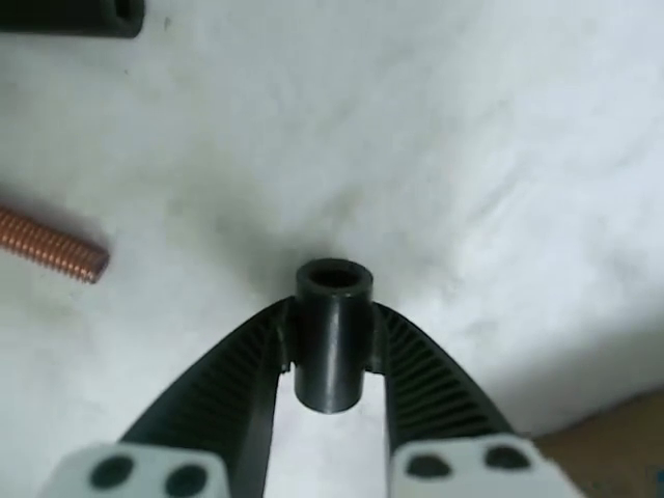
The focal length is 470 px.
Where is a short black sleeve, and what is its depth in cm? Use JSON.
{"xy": [332, 342], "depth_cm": 11.1}
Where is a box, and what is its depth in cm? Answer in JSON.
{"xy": [621, 437], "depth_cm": 12.4}
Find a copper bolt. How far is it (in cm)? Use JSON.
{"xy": [56, 249], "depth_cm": 11.0}
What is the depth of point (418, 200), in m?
0.11
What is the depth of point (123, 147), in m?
0.11
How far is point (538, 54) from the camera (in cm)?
9.6
